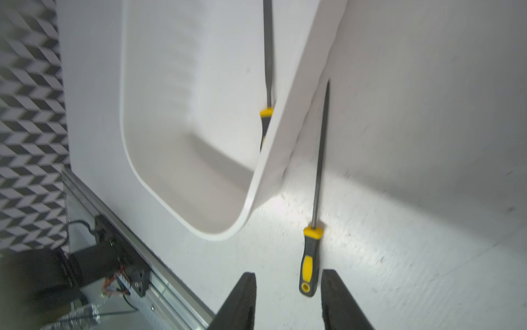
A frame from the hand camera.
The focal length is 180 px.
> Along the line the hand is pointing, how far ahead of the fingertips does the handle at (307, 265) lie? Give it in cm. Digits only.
5.3
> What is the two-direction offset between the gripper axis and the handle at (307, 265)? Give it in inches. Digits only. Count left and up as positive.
(-1.4, -2.5)
